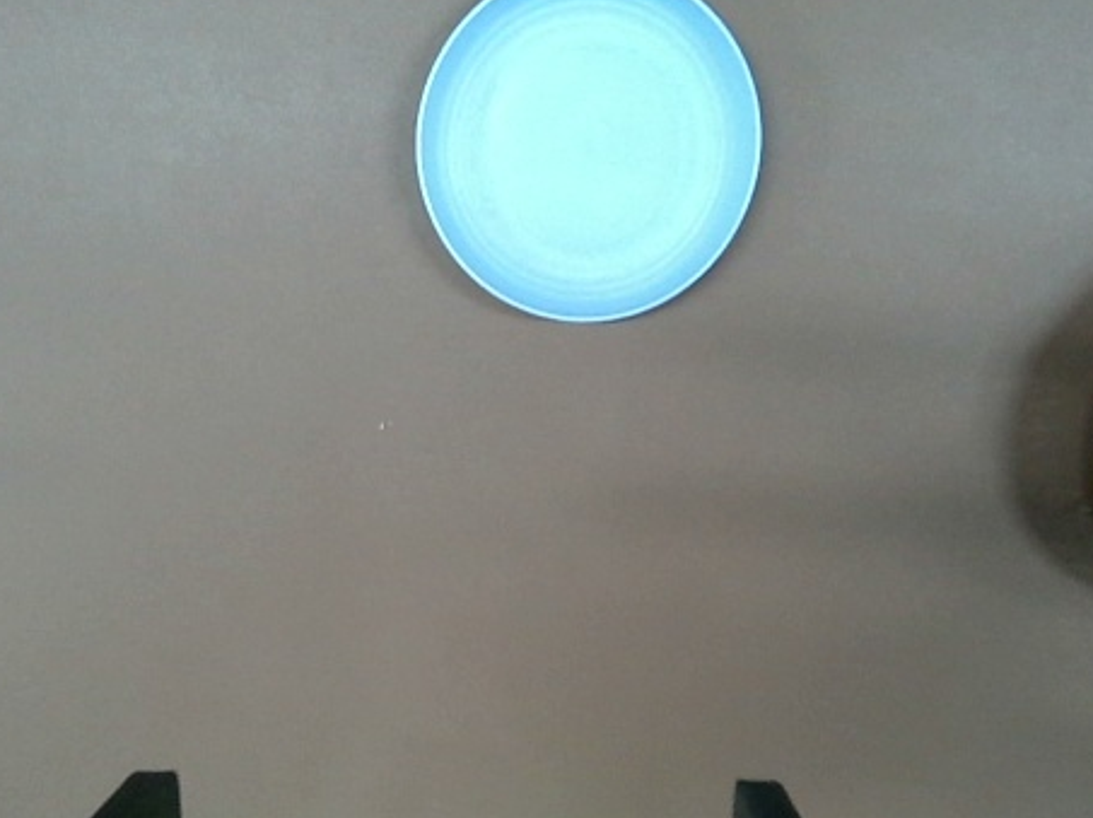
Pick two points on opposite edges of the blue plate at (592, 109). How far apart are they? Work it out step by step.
Actual span ≈ 19.7 cm
Edges: (418, 139), (761, 139)
Span in the image = 761 − 418 = 343 px
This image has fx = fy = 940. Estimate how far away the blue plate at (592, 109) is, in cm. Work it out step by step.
Distance from the camera = focal length × actual span ÷ span in the image = 940 × 19.7 ÷ 343 = 54.0 cm
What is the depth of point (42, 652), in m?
0.671
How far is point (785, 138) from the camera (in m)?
0.556
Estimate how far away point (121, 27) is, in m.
0.548
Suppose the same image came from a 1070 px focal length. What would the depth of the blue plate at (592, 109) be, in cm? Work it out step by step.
Distance from the camera = focal length × actual span ÷ span in the image = 1070 × 19.7 ÷ 343 = 61.5 cm
